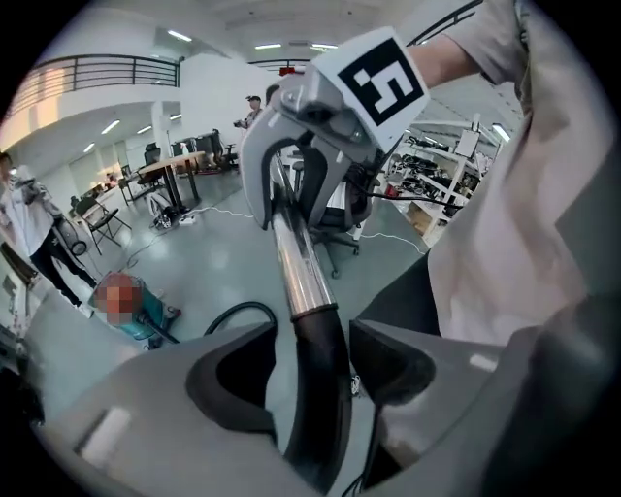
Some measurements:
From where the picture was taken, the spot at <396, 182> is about 259 centimeters away.
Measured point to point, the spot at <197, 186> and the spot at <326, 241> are 305 centimeters apart.
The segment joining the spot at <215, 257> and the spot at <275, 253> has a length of 53 centimeters.
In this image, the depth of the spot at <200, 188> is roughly 237 centimeters.
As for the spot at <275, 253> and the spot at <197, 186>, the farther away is the spot at <197, 186>.
